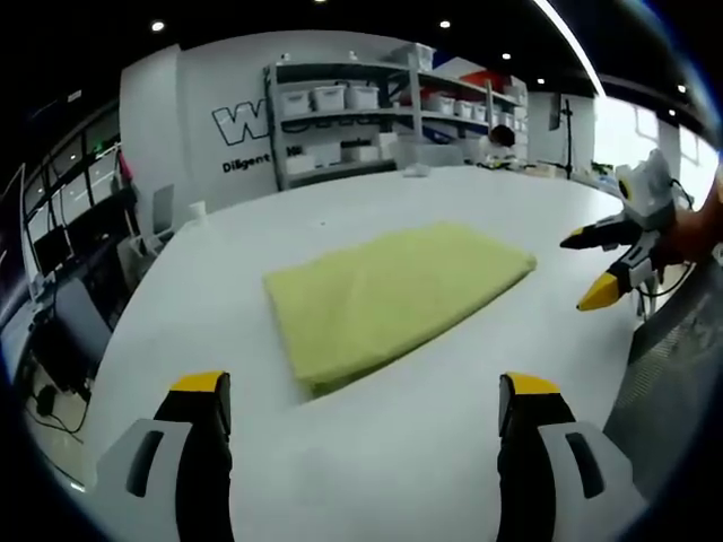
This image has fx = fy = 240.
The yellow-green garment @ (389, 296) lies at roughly 0.3m from the camera.
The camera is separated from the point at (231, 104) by 1.8m.
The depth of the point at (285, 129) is 2.2m.
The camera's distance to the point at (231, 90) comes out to 1.7m.
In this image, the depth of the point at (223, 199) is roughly 2.2m.
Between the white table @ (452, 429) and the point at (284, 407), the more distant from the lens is the point at (284, 407).
